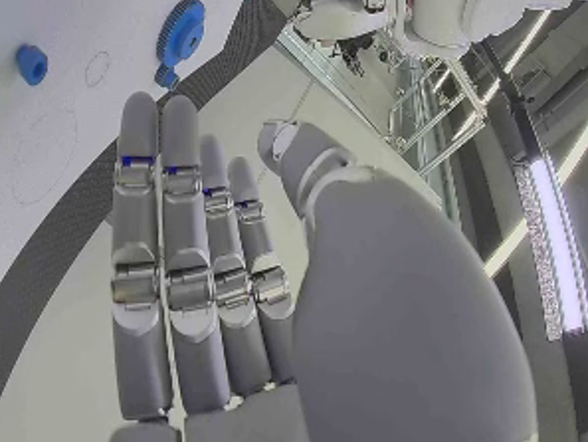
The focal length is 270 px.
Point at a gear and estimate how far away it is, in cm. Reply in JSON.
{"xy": [181, 28], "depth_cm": 20.6}
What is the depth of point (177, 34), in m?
0.205
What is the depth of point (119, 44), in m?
0.150
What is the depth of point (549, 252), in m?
0.516
